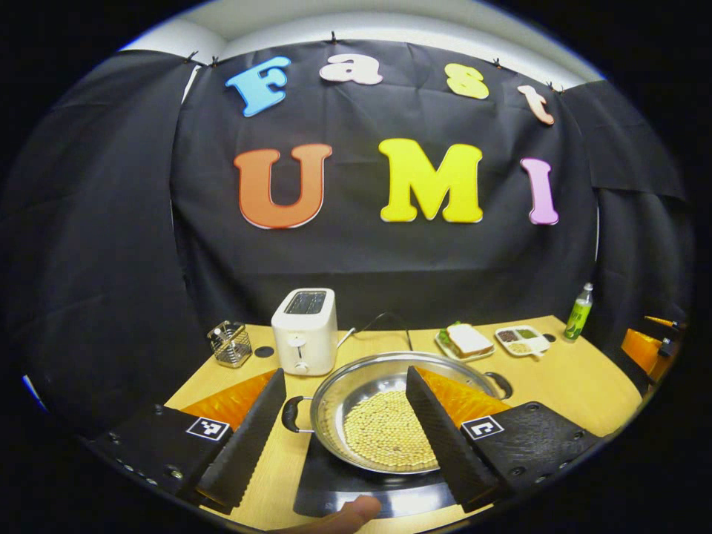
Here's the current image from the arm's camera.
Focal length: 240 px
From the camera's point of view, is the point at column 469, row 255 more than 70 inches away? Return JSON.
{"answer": false}
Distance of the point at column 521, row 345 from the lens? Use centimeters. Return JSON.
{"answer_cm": 53.7}
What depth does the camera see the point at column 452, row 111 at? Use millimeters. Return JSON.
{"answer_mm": 648}
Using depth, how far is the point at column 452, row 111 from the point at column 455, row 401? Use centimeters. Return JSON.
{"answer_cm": 97.0}
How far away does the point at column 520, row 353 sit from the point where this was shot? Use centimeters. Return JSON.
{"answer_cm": 50.3}
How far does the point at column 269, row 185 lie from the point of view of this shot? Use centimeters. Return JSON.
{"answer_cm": 69.2}
